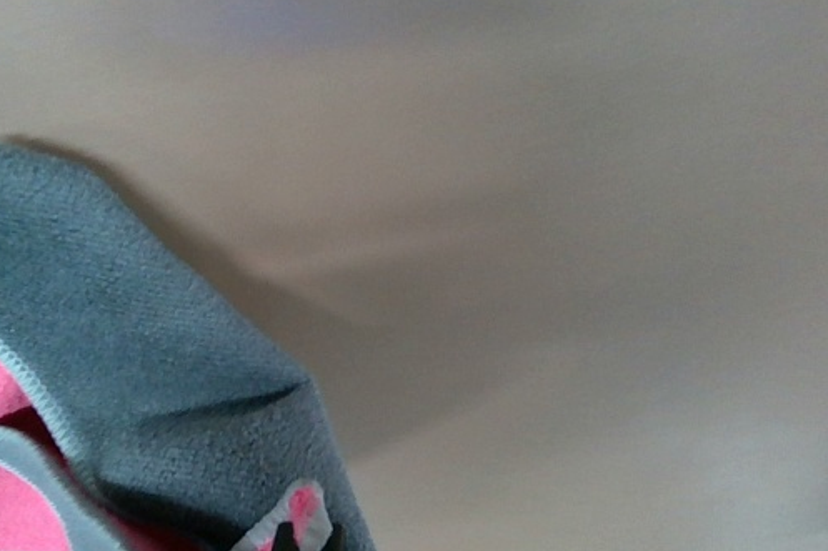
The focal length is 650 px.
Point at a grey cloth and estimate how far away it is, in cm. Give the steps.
Position in the image: (179, 415)
Edge pixels: (67, 456), (219, 295)
Size in pixels = sqrt((219 - 67)^2 + (456 - 295)^2) = 221 px
Real size: about 6.3 cm
Distance from the camera = focal length * real size / size in pixels = 650 * 6.3 / 221 = 18.5 cm
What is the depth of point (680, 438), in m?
0.299
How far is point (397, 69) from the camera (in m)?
0.190
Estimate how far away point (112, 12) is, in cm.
17.0
